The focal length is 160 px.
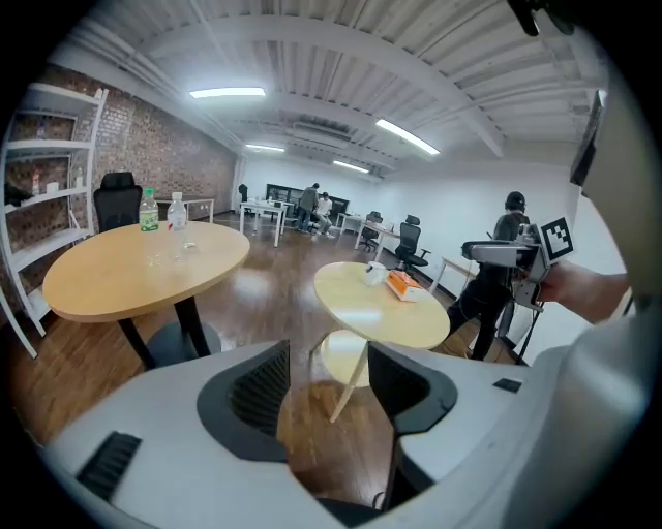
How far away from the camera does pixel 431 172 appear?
306.4 centimetres

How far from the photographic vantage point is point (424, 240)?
3379 millimetres

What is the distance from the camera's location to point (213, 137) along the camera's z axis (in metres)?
3.004

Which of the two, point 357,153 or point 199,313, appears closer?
point 199,313

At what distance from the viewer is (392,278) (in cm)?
66.7

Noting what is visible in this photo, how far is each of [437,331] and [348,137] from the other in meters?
4.247

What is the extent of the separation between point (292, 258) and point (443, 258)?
2299 millimetres

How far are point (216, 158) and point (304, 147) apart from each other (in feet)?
9.777

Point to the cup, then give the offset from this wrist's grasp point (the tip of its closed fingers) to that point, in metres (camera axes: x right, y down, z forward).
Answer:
(372, 274), offset (0.165, -0.001, 0.516)

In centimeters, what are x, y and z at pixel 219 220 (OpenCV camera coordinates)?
(-320.8, -119.3, 390.5)

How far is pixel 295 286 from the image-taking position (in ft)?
5.995

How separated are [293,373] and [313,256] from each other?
2214mm

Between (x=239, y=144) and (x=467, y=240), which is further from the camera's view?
(x=239, y=144)

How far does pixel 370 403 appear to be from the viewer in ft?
2.452

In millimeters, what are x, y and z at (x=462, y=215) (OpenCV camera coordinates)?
(2503, -878, 2378)

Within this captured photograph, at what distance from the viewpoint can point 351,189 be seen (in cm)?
569.3

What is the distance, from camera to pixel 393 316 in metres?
0.481

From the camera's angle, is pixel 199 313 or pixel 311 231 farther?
pixel 311 231
